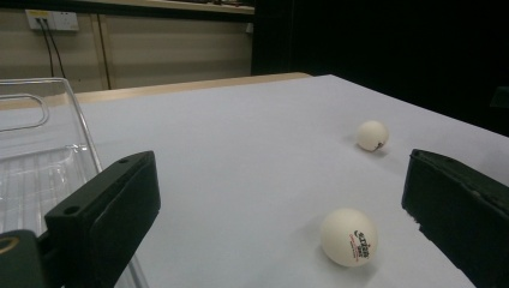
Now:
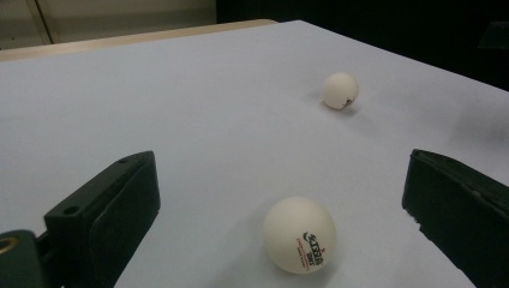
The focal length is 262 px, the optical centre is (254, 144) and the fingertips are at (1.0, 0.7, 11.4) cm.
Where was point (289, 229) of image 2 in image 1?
[343, 227]
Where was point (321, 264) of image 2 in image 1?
[367, 257]
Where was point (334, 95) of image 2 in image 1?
[367, 139]
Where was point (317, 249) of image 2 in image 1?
[365, 243]
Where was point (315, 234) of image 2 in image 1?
[363, 232]
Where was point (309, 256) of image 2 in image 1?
[358, 248]
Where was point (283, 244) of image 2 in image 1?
[338, 237]
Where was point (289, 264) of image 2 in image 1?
[343, 255]
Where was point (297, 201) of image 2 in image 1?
[347, 210]
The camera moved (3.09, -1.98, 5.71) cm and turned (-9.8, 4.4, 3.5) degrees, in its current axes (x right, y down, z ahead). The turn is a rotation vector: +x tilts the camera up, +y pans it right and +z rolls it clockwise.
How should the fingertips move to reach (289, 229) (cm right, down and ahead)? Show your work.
In image 1: (343, 227)
Lens distortion: small
Without the rotation = (343, 227) rotated by (9.8, -4.4, -3.5) degrees = (322, 174)
Shift in y = 174 − 229 = -55 px
Pixels from centre = 174 − 144 = 30 px
Depth = (focal length × move down − pixels from centre × move ahead) / shift = (262 × (-1.98) − 30 × 5.71) / (-55) = (-518.76 − 171.3) / (-55) = -690.06 / (-55) = 12.5 cm
Right of the camera = (x − centre x) × depth / focal length = (289 − 254) × 12.5 / 262 = 1.7 cm
Down from the camera = (y − centre y) × depth / focal length = (229 − 144) × 12.5 / 262 = 4.1 cm
From the fingertips = (right, down, depth) − fingertips = (1.7, 4.1, 12.5) − (1.0, 0.7, 11.4) = (0.7, 3.4, 1.1) cm
Between the fingers? no
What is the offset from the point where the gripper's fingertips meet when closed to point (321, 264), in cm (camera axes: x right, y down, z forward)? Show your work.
In image 1: (367, 257)
Lens distortion: small
Without the rotation = (367, 257) rotated by (9.8, -4.4, -3.5) degrees = (343, 199)
Shift in y = 199 − 264 = -65 px
Pixels from centre = 199 − 144 = 55 px
Depth = (focal length × move down − pixels from centre × move ahead) / shift = (262 × (-1.98) − 55 × 5.71) / (-65) = (-518.76 − 314.05) / (-65) = -832.81 / (-65) = 12.8 cm
Right of the camera = (x − centre x) × depth / focal length = (321 − 254) × 12.8 / 262 = 3.3 cm
Down from the camera = (y − centre y) × depth / focal length = (264 − 144) × 12.8 / 262 = 5.9 cm
From the fingertips = (right, down, depth) − fingertips = (3.3, 5.9, 12.8) − (1.0, 0.7, 11.4) = (2.3, 5.2, 1.4) cm
Between the fingers? no
